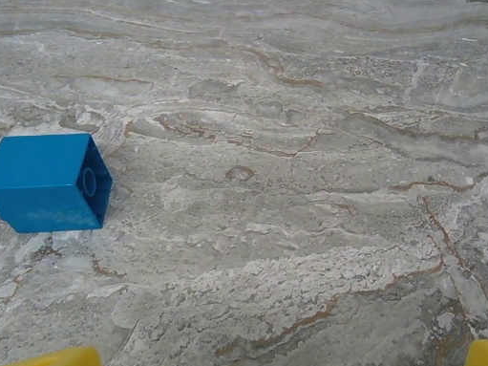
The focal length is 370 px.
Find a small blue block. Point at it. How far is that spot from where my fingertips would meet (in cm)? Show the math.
Where the fingertips would meet: at (284, 361), depth ≈ 9.3 cm
Small blue block: at (44, 182), depth ≈ 15.0 cm
Ahead = object depth - fingertip depth = 15.0 - 9.3 = 5.7 cm
Right of the fingertips ≈ -9.7 cm
Down from the fingertips ≈ -5.1 cm
Straight-line distance = sqrt(ahead^2 + right^2 + down^2) = sqrt(5.7^2 + (-9.7)^2 + (-5.1)^2) = 12.4 cm
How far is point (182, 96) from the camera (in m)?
0.237
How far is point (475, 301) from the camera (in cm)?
16.0
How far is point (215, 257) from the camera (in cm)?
16.9
